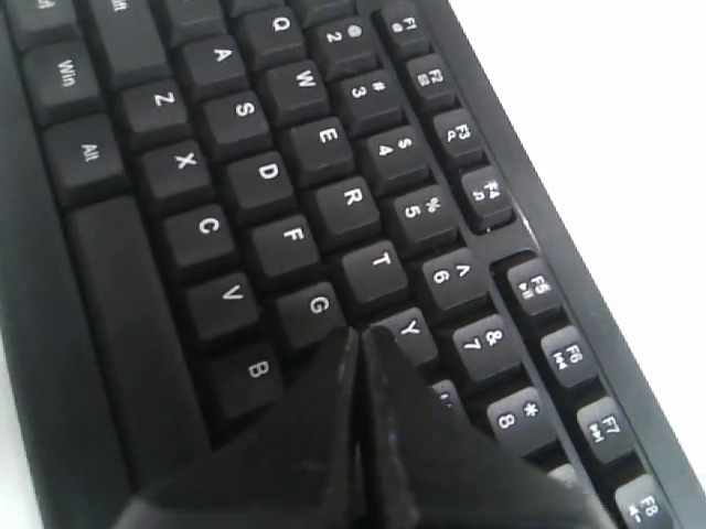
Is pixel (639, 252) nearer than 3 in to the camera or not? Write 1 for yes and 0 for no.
0

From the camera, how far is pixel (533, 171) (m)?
0.154 m

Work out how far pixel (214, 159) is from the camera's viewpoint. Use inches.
5.6 in

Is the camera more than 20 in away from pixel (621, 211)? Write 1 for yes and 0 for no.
0

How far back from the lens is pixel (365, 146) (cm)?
14.8 cm

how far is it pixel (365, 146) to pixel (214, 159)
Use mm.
40 mm

